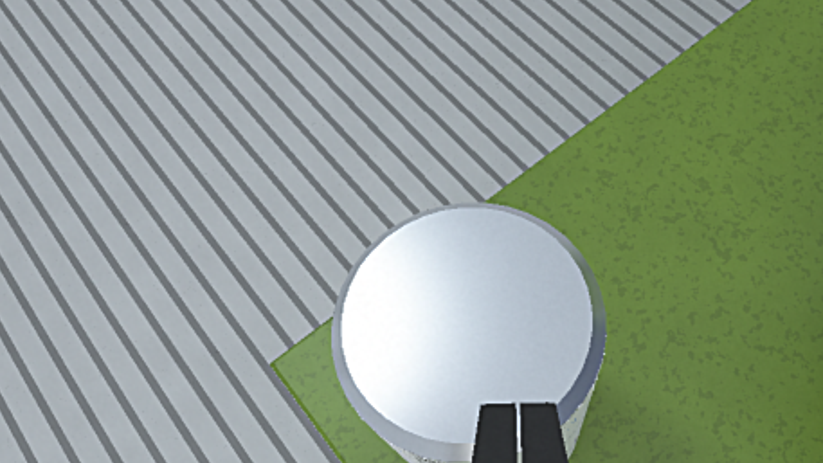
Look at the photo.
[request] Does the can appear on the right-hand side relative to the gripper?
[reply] No.
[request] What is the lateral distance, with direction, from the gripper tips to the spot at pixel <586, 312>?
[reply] Right 0.019 m.
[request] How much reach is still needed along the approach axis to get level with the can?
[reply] 0.048 m.
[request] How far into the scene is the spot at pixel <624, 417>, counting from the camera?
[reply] 0.273 m.
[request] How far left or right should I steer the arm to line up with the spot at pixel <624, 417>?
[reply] Right 0.047 m.
